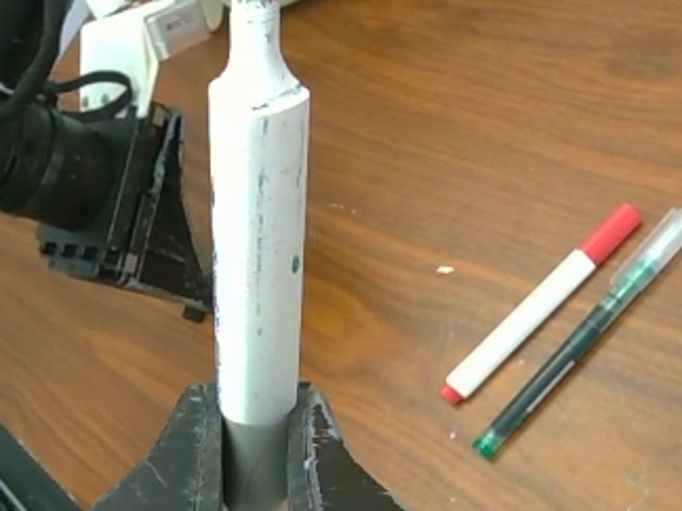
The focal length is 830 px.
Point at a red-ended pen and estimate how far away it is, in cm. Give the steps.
Pixel: (546, 299)
Endpoints: (445, 399), (634, 210)
Apparent span = √((634 − 445)² + (399 − 210)²) = 267 px
Actual span ≈ 12.3 cm
Depth = focal length × actual span ÷ apparent span = 830 × 12.3 ÷ 267 = 38.2 cm
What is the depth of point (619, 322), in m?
0.369
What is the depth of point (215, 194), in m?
0.107
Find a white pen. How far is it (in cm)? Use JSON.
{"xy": [255, 99], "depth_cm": 9.8}
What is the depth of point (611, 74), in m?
0.419
